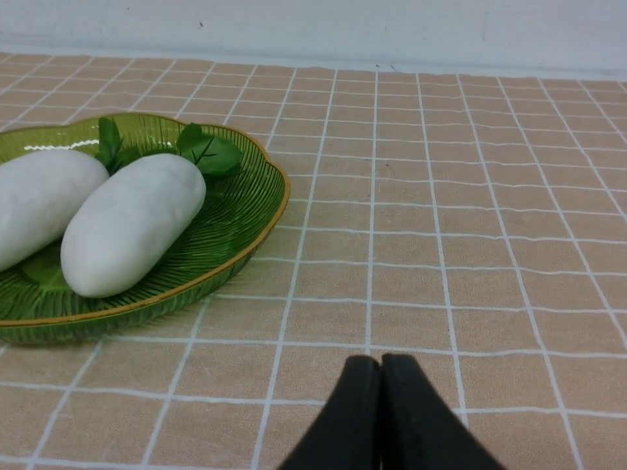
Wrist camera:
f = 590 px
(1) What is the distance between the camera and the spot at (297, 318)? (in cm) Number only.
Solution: 35.2
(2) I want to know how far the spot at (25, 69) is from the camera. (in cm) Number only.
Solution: 70.7
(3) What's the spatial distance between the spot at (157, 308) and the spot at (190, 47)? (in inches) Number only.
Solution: 20.2
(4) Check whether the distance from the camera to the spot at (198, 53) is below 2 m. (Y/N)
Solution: Y
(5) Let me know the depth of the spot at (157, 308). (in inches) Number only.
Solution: 12.5
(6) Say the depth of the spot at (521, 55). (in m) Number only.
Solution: 0.707
